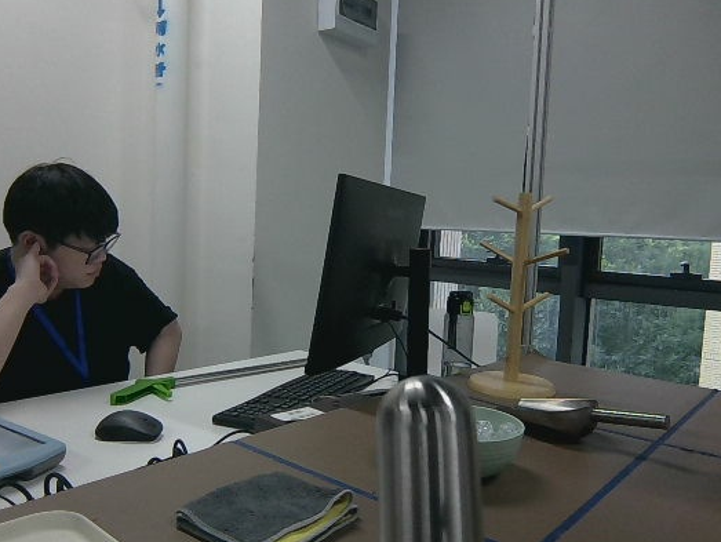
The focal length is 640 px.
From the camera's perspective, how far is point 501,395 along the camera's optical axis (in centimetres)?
105.0

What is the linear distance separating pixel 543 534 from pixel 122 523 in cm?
37.8

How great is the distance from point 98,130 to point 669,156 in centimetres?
215.6

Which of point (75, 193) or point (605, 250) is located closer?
point (75, 193)

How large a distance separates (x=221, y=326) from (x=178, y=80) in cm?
98.5

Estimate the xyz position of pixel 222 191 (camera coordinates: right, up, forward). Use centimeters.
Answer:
(-54.1, 31.4, 256.1)

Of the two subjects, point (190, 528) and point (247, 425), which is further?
point (247, 425)

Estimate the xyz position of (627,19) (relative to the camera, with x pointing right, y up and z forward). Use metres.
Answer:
(0.997, 0.936, 2.362)

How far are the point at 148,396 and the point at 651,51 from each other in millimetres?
2090

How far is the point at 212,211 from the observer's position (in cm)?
259.6

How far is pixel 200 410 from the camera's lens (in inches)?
49.15

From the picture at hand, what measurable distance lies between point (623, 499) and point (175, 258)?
2.287m

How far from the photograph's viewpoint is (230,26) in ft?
8.227

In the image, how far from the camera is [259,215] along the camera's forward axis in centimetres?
248.2

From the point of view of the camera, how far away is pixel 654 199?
2335 mm

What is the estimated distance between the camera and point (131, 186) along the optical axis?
2661 millimetres

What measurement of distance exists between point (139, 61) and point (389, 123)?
1.119 metres

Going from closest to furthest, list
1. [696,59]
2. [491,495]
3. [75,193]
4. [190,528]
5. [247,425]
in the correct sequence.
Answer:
[190,528] → [491,495] → [247,425] → [75,193] → [696,59]

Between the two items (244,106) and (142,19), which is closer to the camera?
(244,106)

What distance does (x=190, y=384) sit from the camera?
1.437 meters

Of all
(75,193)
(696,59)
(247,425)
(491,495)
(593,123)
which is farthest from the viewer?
(593,123)

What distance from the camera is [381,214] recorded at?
3.744ft

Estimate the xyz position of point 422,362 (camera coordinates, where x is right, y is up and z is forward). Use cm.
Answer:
(11.7, -17.2, 120.4)
